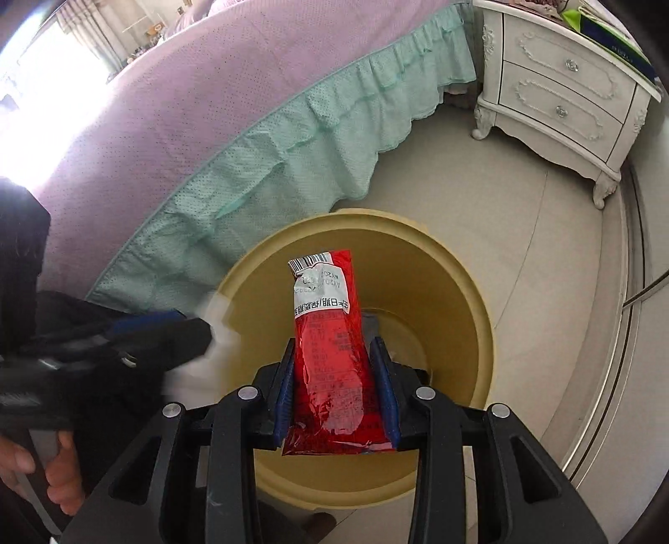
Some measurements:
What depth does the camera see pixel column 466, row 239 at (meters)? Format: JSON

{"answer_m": 0.508}

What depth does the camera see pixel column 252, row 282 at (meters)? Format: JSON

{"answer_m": 0.287}

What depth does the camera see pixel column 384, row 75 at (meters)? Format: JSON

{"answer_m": 0.341}

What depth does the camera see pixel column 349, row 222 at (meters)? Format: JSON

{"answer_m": 0.266}

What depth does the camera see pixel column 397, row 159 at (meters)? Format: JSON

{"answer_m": 0.645}

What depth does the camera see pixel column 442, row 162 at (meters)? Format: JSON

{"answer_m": 0.607}

